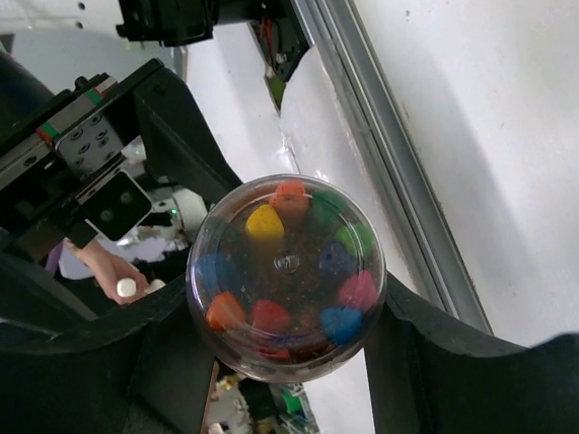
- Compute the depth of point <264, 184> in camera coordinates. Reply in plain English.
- About 108 millimetres from the camera.
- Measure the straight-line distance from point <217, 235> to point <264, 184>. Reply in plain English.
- Just about 19 millimetres.
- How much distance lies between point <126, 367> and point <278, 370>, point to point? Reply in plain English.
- That's roughly 35 millimetres.
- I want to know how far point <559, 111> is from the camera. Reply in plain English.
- Somewhere near 194 millimetres.
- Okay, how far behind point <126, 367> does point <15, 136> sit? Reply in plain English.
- Roughly 89 millimetres farther from the camera.
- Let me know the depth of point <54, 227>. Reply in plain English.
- Point <54, 227> sits about 218 millimetres away.
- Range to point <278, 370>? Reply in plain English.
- 92 millimetres, roughly.
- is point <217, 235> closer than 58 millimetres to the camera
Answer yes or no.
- No.
